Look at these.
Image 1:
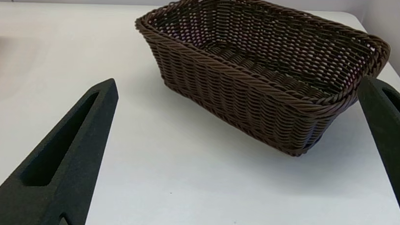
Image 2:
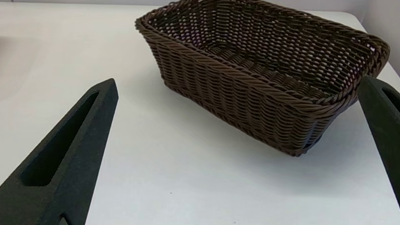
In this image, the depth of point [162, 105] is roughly 42.1 centimetres.
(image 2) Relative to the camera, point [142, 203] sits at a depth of 30.6 centimetres.
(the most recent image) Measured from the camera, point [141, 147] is 36.4 centimetres away.
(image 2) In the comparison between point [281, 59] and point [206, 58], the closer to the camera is point [206, 58].
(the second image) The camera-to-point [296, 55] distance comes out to 45.0 centimetres.
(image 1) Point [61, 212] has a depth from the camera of 7.9 centimetres.
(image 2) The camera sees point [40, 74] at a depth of 48.6 centimetres.
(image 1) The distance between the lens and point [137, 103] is 42.4 centimetres.
